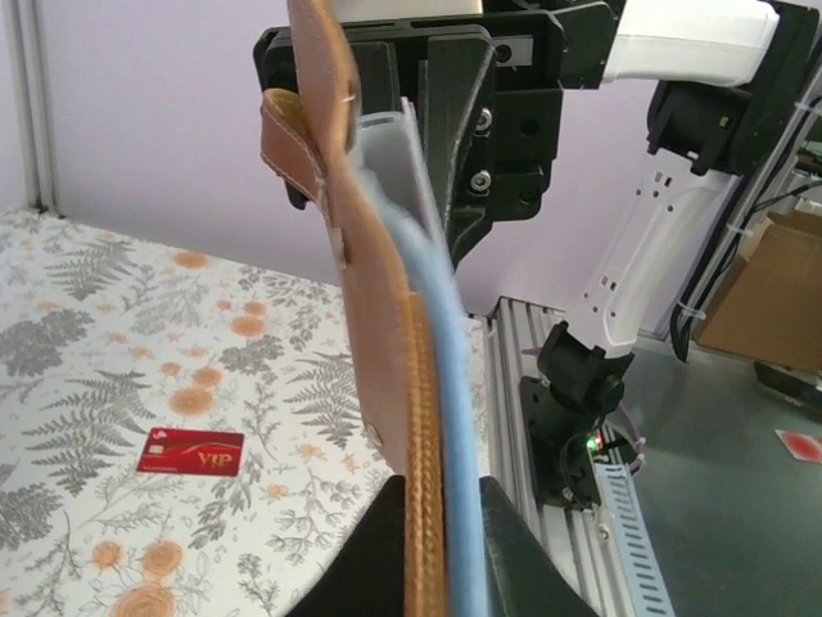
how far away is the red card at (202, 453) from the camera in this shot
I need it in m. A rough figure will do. About 0.51 m.
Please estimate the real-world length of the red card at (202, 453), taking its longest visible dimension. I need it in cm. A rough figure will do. About 8 cm.
